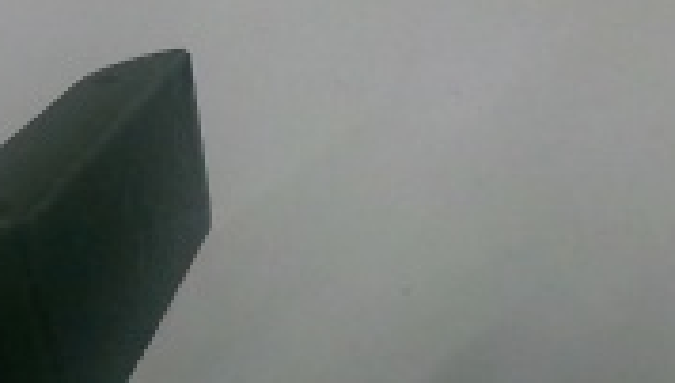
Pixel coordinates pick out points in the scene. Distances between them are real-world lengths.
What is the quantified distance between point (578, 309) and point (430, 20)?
7.4cm

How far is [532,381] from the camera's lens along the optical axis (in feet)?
0.41

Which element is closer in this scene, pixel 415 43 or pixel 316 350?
pixel 316 350

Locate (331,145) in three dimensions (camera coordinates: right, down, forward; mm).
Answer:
(-1, -9, 160)

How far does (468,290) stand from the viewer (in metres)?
0.14

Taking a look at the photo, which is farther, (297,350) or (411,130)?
(411,130)

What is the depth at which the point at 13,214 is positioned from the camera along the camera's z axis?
0.242 feet

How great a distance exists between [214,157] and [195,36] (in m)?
0.04

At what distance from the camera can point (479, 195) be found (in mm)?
146

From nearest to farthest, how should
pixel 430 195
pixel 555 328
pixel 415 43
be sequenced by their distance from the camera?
1. pixel 555 328
2. pixel 430 195
3. pixel 415 43

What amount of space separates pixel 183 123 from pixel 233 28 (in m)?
0.09

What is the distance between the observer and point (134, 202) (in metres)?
0.09

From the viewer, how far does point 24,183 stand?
78mm

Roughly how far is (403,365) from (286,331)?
0.067 ft

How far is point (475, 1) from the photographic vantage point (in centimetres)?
17.5

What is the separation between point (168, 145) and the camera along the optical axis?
0.10 m

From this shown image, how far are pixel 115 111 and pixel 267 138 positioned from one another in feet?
0.25

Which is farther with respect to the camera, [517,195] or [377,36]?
[377,36]

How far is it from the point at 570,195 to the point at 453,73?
1.47 inches

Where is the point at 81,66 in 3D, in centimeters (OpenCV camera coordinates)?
(-5.5, -2.8, 18.7)

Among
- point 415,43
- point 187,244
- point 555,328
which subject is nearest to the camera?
point 187,244

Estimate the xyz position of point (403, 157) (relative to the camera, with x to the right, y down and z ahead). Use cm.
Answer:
(1.3, -0.7, 15.5)

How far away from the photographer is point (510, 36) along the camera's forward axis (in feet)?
0.55
